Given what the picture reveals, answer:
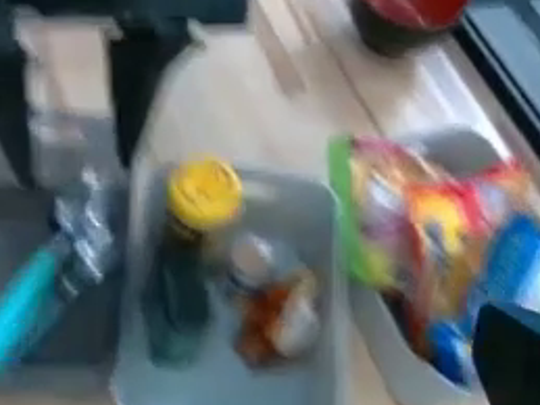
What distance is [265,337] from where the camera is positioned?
474mm

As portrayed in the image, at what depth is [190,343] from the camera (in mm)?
440

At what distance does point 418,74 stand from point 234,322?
1.094 ft

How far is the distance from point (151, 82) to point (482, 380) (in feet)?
0.894

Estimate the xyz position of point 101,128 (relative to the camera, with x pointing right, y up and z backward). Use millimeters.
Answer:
(-146, 64, -575)

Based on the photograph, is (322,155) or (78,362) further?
(322,155)

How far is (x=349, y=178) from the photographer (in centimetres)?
50.1

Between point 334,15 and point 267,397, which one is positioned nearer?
point 267,397

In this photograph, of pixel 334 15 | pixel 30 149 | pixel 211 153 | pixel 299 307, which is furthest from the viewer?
pixel 334 15

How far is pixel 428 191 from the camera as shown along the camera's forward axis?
484mm

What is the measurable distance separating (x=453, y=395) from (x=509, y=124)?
1.053 feet

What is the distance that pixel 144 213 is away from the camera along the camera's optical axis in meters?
0.482

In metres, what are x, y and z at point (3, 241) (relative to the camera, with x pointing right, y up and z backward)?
(-0.205, -0.030, -0.501)

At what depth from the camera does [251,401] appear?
1.573 feet

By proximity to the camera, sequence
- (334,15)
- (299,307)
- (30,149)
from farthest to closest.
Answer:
(334,15), (299,307), (30,149)

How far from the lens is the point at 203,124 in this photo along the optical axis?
1.991ft

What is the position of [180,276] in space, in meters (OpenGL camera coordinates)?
(-0.059, -0.048, -0.434)

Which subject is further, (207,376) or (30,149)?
(207,376)

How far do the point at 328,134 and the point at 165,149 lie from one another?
0.150 meters

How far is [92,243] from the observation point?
0.480m

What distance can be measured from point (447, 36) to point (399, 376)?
33.5 centimetres

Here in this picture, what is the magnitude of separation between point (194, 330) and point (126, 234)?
0.339 ft

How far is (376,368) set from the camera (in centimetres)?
51.7
